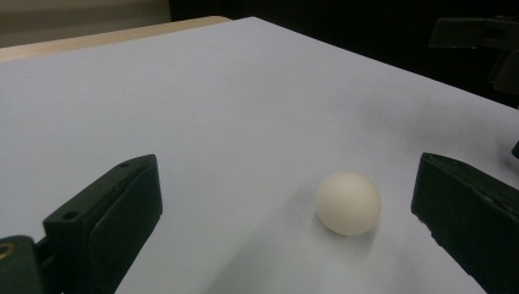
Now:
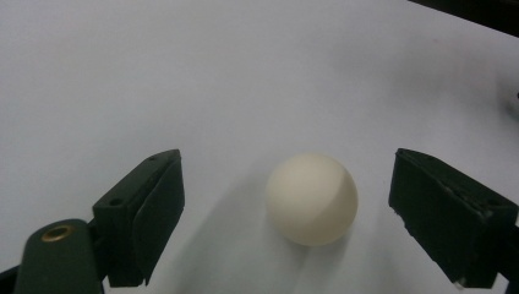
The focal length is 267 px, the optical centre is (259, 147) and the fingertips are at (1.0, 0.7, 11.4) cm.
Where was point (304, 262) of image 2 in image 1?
[339, 247]
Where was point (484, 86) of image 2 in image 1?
[485, 144]
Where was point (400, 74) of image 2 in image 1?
[414, 130]
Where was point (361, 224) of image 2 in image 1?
[383, 229]
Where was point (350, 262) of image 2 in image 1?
[375, 253]
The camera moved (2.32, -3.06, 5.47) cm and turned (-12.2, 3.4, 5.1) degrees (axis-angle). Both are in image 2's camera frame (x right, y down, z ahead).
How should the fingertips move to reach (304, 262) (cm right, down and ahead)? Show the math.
In image 1: (339, 247)
Lens distortion: small
Without the rotation = (339, 247) rotated by (12.2, -3.4, -5.1) degrees = (324, 179)
Disparity in y = 179 - 262 = -83 px
Pixels from centre = 179 - 147 = 32 px
Depth = (focal length * move down - pixels from centre * move ahead) / disparity = (267 * (-3.06) - 32 * 5.47) / (-83) = (-817.02 - 175.04) / (-83) = -992.06 / (-83) = 12.0 cm
Right of the camera = (x - centre x) * depth / focal length = (304 - 259) * 12.0 / 267 = 2.0 cm
Down from the camera = (y - centre y) * depth / focal length = (262 - 147) * 12.0 / 267 = 5.2 cm
Offset = (right, down, depth) - fingertips = (2.0, 5.2, 12.0) - (1.0, 0.7, 11.4) = (1.0, 4.5, 0.6) cm
Would closing now pinch that exact spot? no
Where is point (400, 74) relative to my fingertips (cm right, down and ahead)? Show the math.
In image 1: (414, 130)
Lens distortion: small, but the point shifts too little to triangulate reliably
Depth by eye: about 23.2 cm
Right of the camera: about 12.4 cm
Down from the camera: about -6.4 cm
Offset = (right, down, depth) - fingertips = (12.4, -6.4, 23.2) - (1.0, 0.7, 11.4) = (11.4, -7.1, 11.8) cm
Would closing now pinch that exact spot? no
